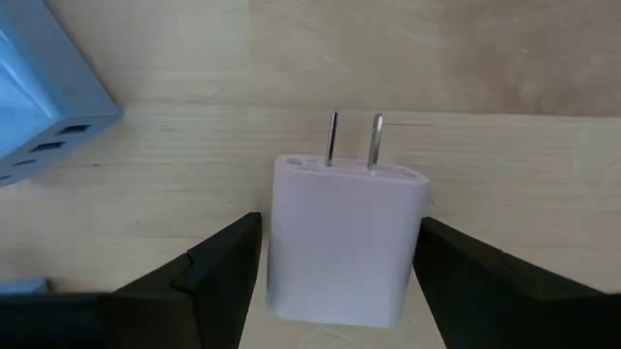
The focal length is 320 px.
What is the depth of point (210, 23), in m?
0.10
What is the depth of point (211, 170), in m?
0.11
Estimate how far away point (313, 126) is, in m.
0.10
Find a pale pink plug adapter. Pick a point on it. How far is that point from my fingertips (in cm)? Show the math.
Where the fingertips would meet: at (339, 225), depth ≈ 10.9 cm
Pale pink plug adapter: at (345, 237), depth ≈ 8.5 cm
Forward = object depth - fingertip depth = 8.5 - 10.9 = -2.4 cm
Right of the fingertips ≈ -0.1 cm
Down from the fingertips ≈ -0.1 cm
Straight-line distance = sqrt(forward^2 + right^2 + down^2) = sqrt((-2.4)^2 + (-0.1)^2 + (-0.1)^2) = 2.4 cm
